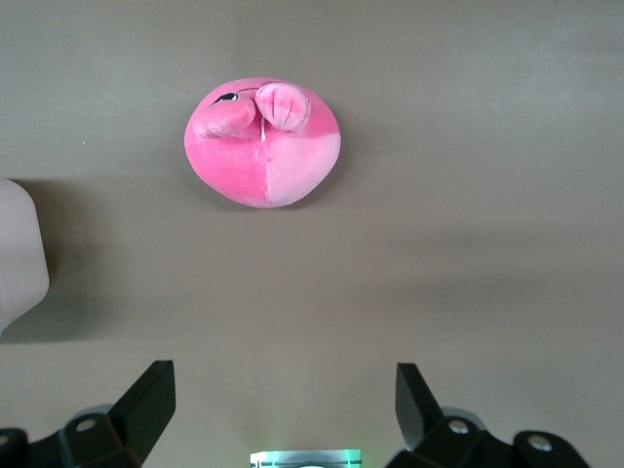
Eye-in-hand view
farther of the point at (231, 178) and the point at (331, 239) ... The point at (331, 239)
farther of the point at (107, 307) and the point at (18, 235) ... The point at (107, 307)
the point at (265, 210) observed depth ... 0.55 m
d(the point at (107, 307), the point at (70, 234)) ... 0.13 m
the point at (70, 234) depth ... 0.56 m
